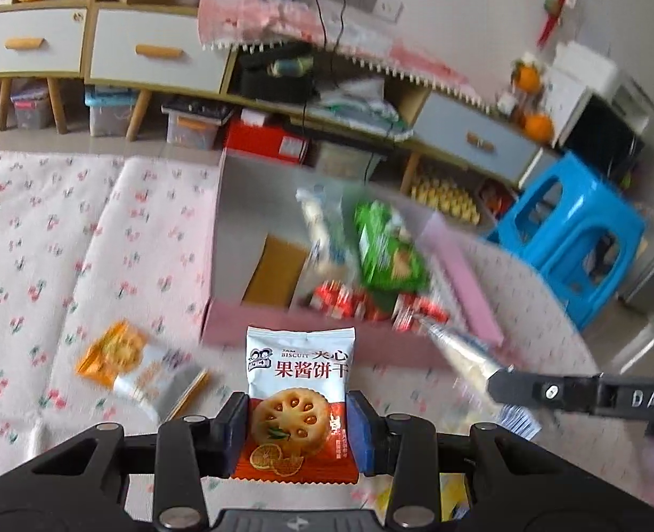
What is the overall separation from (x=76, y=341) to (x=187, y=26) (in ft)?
2.886

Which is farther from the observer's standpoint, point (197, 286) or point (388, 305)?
point (388, 305)

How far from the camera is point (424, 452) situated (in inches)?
3.19

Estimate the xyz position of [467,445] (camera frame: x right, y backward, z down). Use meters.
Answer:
(0.037, -0.091, 0.045)

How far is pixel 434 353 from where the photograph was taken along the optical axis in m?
0.300

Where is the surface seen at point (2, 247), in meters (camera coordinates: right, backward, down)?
(-0.259, -0.241, -0.024)

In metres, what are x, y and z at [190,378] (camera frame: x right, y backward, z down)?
(-0.083, -0.226, 0.068)

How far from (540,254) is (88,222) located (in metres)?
1.034

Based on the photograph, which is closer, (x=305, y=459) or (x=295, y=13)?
(x=305, y=459)

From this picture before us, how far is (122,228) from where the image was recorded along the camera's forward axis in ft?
0.996

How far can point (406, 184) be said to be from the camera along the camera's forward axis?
128.2cm

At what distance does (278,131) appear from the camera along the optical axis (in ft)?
3.456

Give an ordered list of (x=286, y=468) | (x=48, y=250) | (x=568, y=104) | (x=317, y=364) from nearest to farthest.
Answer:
(x=286, y=468)
(x=317, y=364)
(x=48, y=250)
(x=568, y=104)

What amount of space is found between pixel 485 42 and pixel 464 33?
0.093 metres

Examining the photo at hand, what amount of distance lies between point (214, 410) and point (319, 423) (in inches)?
4.53

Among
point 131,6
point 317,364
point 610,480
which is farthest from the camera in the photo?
point 131,6

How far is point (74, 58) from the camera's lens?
2.528ft

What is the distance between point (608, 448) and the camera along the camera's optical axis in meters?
0.335

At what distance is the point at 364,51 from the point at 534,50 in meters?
0.781

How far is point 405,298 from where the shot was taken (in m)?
0.336

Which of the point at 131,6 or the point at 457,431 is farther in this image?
the point at 131,6

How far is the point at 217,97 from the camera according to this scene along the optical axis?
0.956m

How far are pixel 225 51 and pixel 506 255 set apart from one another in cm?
79.6
